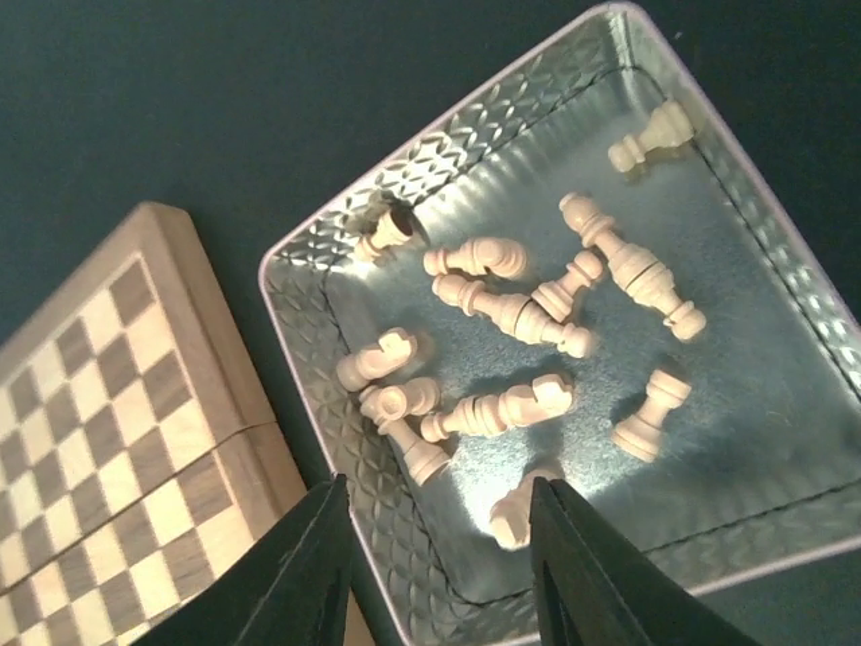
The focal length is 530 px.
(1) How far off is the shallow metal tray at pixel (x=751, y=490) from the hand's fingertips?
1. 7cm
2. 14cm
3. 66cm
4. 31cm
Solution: 2. 14cm
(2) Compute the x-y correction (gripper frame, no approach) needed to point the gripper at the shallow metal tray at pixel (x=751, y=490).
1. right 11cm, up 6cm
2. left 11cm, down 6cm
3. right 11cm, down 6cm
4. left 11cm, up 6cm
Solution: 3. right 11cm, down 6cm
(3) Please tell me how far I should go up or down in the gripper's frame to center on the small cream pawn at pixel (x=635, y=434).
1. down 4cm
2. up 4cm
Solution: 1. down 4cm
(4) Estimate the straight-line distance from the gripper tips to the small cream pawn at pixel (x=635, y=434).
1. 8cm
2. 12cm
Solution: 2. 12cm
